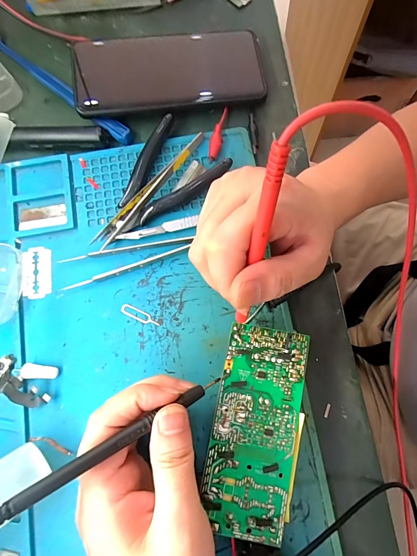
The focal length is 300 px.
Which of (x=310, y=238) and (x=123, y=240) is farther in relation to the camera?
(x=123, y=240)

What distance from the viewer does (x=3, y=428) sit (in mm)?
236

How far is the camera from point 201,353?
236 millimetres

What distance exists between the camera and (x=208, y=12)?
1.029ft

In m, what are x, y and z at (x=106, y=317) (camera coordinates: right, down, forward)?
(-0.078, 0.033, 0.251)

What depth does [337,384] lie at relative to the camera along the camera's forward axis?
0.22 meters

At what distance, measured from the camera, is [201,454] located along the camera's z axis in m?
0.22

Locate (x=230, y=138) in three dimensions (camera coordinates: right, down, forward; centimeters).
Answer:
(2.4, -12.4, 27.5)

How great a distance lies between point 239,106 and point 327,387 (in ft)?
0.85

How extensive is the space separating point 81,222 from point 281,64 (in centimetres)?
23.6

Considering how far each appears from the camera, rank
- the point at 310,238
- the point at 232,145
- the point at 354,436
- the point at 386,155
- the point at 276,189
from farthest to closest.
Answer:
1. the point at 232,145
2. the point at 386,155
3. the point at 354,436
4. the point at 310,238
5. the point at 276,189

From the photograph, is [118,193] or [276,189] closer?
[276,189]

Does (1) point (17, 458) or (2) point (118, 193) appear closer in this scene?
(1) point (17, 458)

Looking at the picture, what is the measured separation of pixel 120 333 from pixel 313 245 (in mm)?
163

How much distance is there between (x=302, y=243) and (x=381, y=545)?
22.2cm

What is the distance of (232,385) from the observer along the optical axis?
0.20 meters

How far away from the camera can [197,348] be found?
0.24 m

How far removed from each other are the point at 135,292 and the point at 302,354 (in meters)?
0.14

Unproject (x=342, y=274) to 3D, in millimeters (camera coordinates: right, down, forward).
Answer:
(244, -4, 508)

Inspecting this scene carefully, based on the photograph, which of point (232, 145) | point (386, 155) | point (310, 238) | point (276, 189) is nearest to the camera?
point (276, 189)

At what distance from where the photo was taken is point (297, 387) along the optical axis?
19.8 centimetres

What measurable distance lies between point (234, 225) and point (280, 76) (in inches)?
8.72

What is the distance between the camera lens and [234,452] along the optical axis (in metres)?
0.19
